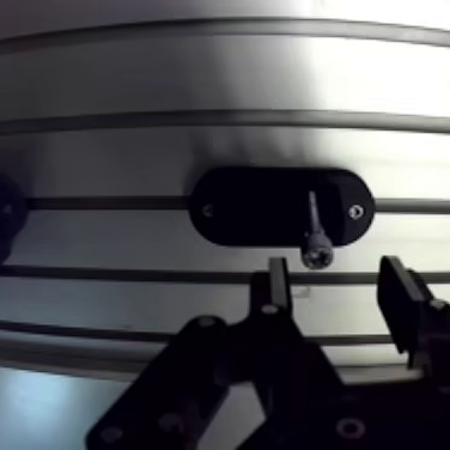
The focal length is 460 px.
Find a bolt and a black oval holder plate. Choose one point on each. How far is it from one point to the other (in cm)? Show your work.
Bolt: pixel (356, 210), depth: about 25.2 cm
Black oval holder plate: pixel (249, 200), depth: about 25.1 cm
Offset across the image: about 5.9 cm
Depth offset = 25.2 - 25.1 = 0.1 cm
Distance = sqrt(offset across the image^2 + depth offset^2) = sqrt(5.9^2 + 0.1^2) = 5.9 cm
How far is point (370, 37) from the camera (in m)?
0.225
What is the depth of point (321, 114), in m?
0.245
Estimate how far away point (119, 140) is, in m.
0.248
